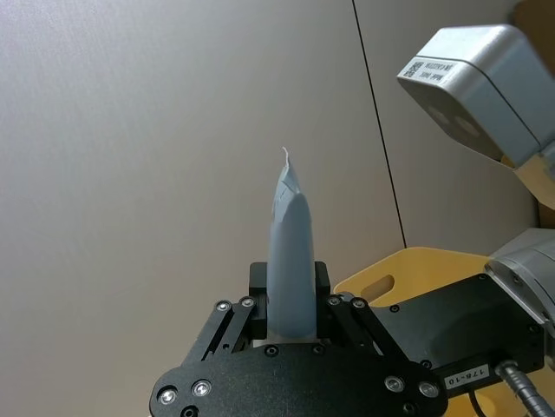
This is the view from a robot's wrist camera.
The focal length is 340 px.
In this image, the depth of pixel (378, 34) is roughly 0.567 m.
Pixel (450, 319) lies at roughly 0.167 m from the camera.
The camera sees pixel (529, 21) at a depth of 0.705 m.
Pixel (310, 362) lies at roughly 0.107 m from the camera.
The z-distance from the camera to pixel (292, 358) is 0.109 m.
